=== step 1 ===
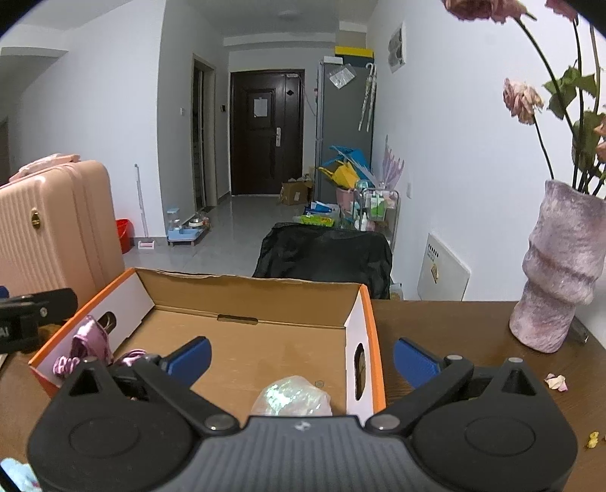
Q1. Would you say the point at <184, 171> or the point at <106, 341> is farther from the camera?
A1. The point at <184, 171>

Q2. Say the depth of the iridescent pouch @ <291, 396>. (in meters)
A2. 0.21 meters

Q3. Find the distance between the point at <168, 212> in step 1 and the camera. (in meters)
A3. 2.54 meters

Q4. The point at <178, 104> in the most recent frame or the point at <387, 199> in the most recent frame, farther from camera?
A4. The point at <178, 104> in the most recent frame

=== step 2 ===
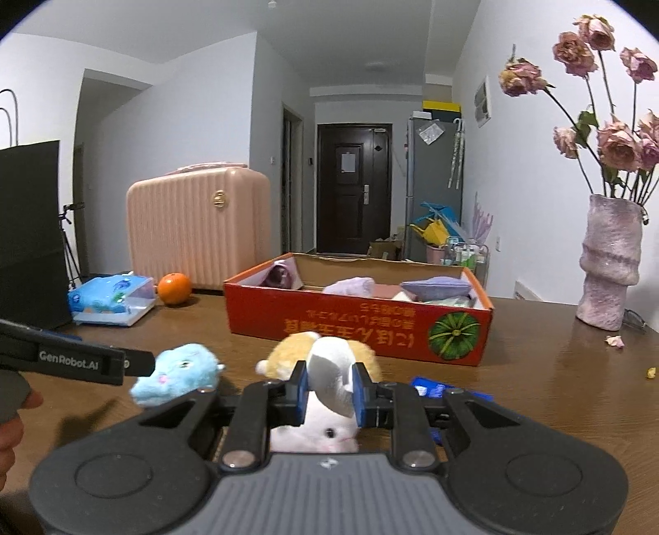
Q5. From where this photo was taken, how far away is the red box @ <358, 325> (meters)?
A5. 0.34 meters

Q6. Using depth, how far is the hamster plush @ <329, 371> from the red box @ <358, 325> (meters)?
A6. 0.21 meters

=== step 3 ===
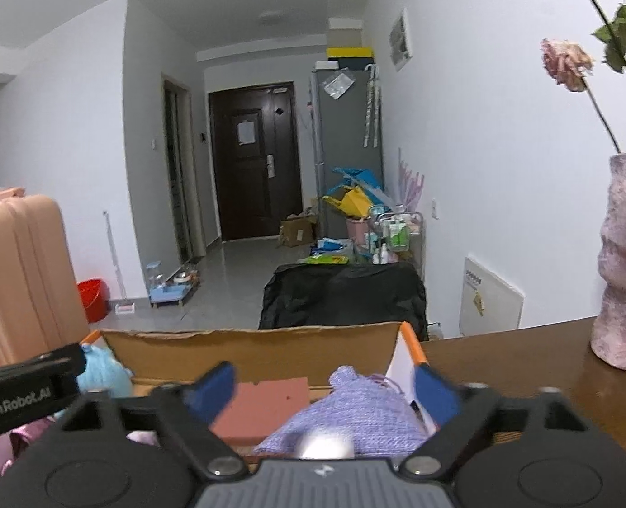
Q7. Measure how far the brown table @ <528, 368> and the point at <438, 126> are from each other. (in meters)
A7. 1.37 meters

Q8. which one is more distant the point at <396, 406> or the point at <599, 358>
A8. The point at <599, 358>

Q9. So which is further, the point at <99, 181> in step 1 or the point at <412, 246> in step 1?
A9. The point at <412, 246> in step 1

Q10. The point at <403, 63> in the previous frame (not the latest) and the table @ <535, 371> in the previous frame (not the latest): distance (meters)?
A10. 4.00 meters

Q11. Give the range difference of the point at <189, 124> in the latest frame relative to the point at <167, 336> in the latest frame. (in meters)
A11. 3.22 meters

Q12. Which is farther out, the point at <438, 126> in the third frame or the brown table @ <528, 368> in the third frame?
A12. The point at <438, 126> in the third frame

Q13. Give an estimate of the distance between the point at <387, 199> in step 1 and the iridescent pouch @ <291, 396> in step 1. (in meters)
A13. 1.67 meters

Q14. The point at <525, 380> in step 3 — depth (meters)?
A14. 0.28 meters

